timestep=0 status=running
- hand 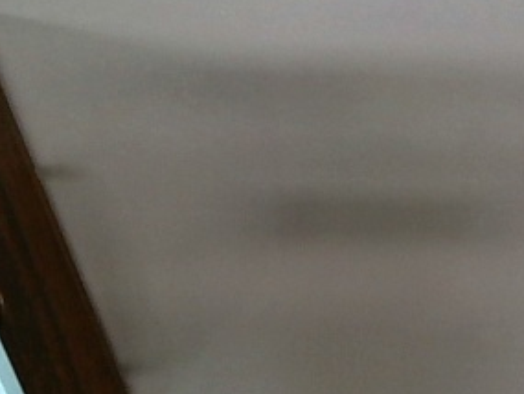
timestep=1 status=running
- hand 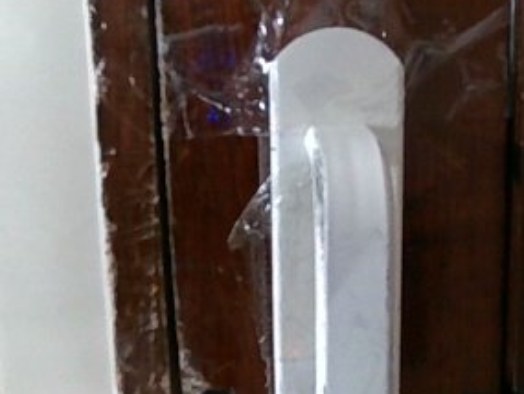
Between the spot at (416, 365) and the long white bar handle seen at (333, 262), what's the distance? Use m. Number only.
0.057

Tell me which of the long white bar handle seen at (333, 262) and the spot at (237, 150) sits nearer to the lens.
long white bar handle seen at (333, 262)

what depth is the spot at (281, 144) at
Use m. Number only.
0.156

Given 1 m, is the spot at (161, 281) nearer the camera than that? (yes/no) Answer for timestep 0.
yes

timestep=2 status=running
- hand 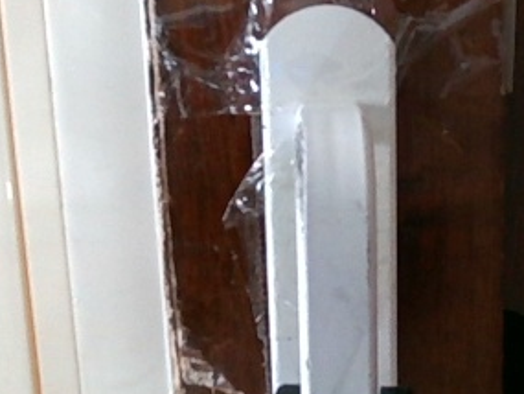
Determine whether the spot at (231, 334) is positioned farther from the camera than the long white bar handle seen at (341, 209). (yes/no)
yes

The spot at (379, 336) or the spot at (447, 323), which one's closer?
spot at (379, 336)

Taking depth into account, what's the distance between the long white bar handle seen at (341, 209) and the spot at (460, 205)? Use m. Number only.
0.048

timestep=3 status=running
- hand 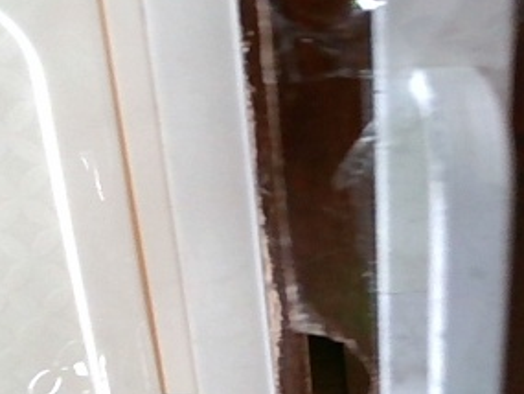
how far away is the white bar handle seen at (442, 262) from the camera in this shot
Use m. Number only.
0.131

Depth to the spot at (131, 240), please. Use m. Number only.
0.261

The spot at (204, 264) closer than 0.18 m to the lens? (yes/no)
no

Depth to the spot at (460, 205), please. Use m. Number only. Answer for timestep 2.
0.165

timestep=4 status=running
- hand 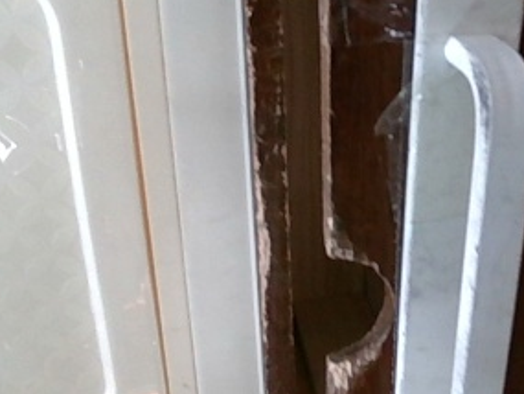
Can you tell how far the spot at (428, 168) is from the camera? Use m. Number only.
0.197

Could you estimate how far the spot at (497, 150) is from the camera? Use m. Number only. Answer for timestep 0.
0.486

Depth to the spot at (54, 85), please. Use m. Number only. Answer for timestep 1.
0.166

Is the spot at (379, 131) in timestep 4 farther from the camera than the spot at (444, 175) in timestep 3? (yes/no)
yes

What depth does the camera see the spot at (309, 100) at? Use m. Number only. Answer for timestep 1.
0.153

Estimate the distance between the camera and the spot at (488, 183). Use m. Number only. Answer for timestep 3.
0.124

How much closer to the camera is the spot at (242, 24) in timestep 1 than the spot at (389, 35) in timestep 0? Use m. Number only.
0.317

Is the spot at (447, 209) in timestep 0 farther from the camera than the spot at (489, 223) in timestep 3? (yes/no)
yes

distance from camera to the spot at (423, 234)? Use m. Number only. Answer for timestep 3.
0.146

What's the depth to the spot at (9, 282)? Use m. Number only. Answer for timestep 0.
0.502

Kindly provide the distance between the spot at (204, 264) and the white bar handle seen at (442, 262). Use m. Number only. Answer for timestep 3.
0.143

